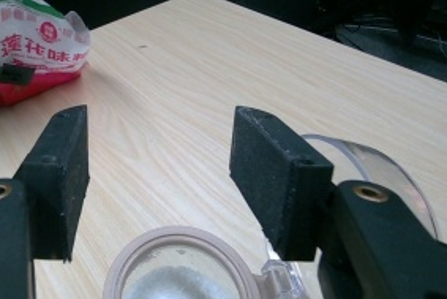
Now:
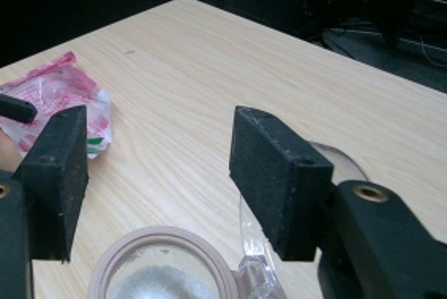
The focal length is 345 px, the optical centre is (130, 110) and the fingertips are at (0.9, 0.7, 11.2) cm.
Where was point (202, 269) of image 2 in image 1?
[221, 271]
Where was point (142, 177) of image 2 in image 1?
[156, 175]
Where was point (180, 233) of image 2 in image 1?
[197, 233]
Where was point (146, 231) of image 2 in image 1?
[162, 232]
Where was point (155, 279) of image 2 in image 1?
[171, 280]
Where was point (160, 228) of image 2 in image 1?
[176, 228]
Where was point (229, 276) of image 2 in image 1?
[251, 279]
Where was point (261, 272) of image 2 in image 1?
[286, 278]
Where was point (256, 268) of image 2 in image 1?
[280, 272]
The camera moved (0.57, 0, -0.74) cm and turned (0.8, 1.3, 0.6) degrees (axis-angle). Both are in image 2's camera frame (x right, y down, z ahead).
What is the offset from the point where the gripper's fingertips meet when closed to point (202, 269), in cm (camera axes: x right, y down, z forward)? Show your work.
Same point in image 1: (221, 271)
Lens distortion: small
With the camera's turn undone = (221, 271) rotated by (-0.8, -1.3, -0.6) degrees = (215, 275)
Shift in x = 215 - 202 = 13 px
Pixels from centre = 215 - 130 = 85 px
Depth = (focal length · move right - pixels from centre · move ahead) / shift = (345 · 0.57 - 85 · (-0.74)) / 13 = (196.65 - (-62.9)) / 13 = 259.55 / 13 = 20.0 cm
Right of the camera = (x - centre x) · depth / focal length = (202 - 130) · 20.0 / 345 = 4.2 cm
Down from the camera = (y - centre y) · depth / focal length = (269 - 110) · 20.0 / 345 = 9.2 cm
From the fingertips = (right, down, depth) - fingertips = (4.2, 9.2, 20.0) - (0.9, 0.7, 11.2) = (3.3, 8.5, 8.8) cm
If I closed now, would that point be between the fingertips? no
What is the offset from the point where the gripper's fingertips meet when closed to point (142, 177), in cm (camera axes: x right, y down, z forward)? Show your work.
Same point in image 1: (156, 175)
Lens distortion: small
With the camera's turn undone = (156, 175) rotated by (-0.8, -1.3, -0.6) degrees = (149, 180)
Shift in x = 149 - 142 = 7 px, too small to triangulate
Depth ≈ 35.6 cm
Right of the camera = (x - centre x) · depth / focal length = (142 - 130) · 35.6 / 345 = 1.2 cm
Down from the camera = (y - centre y) · depth / focal length = (177 - 110) · 35.6 / 345 = 6.9 cm
From the fingertips = (right, down, depth) - fingertips = (1.2, 6.9, 35.6) - (0.9, 0.7, 11.2) = (0.3, 6.2, 24.4) cm
If I closed now, would that point be between the fingertips? no
